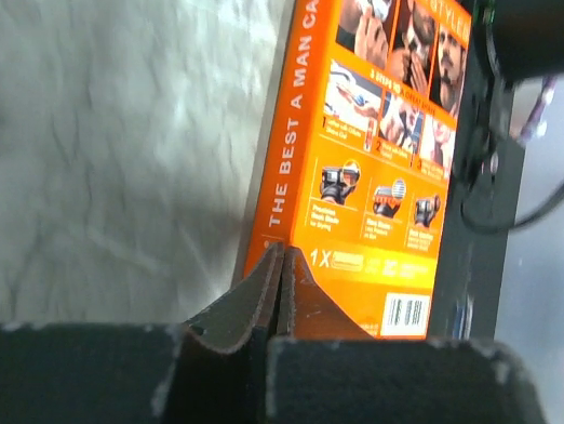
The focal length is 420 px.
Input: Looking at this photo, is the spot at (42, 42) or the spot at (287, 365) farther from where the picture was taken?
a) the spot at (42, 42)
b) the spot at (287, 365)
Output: a
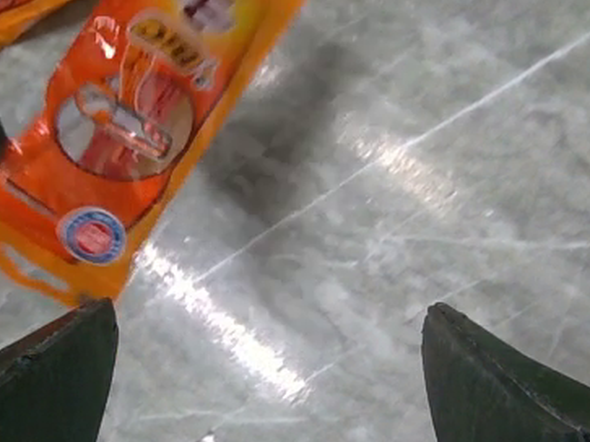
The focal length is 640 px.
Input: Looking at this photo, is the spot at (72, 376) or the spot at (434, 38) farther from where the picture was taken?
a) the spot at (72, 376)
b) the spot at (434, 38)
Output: b
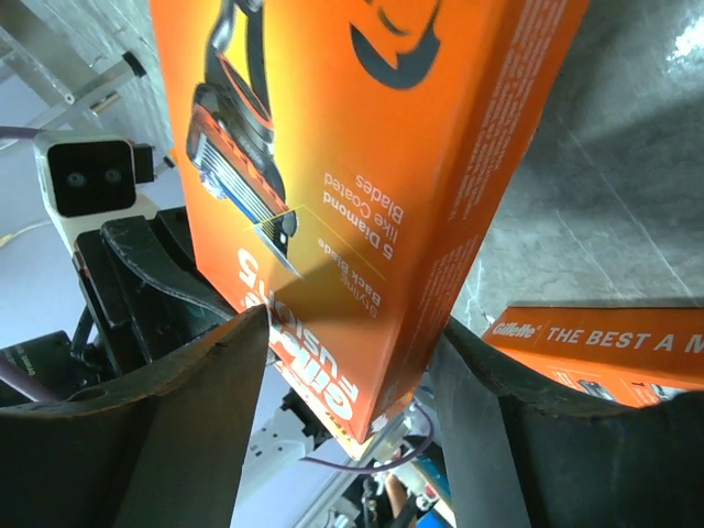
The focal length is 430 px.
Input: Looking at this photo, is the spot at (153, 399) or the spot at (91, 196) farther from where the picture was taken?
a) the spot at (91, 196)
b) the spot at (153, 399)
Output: a
